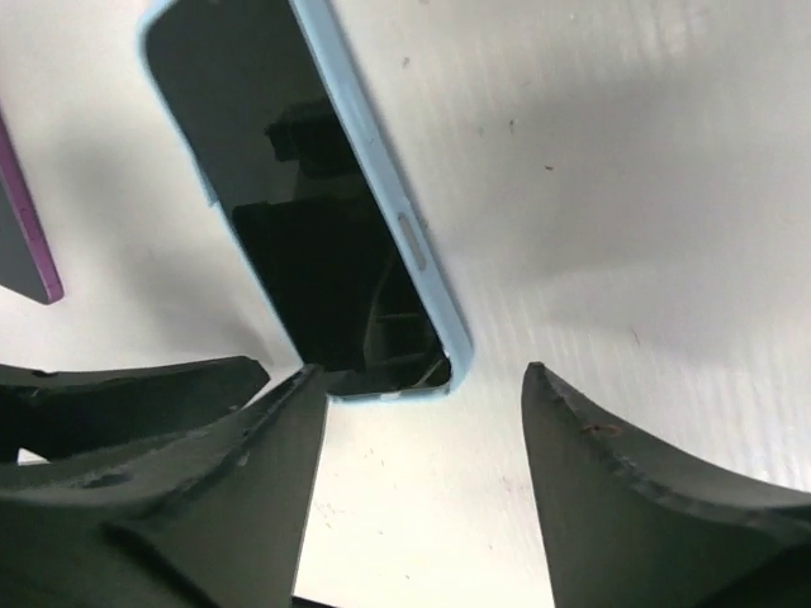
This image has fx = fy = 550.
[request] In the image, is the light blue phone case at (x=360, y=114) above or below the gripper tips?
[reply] The light blue phone case at (x=360, y=114) appears above the gripper tips in the image.
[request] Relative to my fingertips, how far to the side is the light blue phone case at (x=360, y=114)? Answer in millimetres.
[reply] That's 19mm to the left.
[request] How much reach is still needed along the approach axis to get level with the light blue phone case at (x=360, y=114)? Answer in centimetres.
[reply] That'd be 6.5cm.
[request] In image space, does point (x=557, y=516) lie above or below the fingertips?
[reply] In the shot, point (x=557, y=516) is below the fingertips.
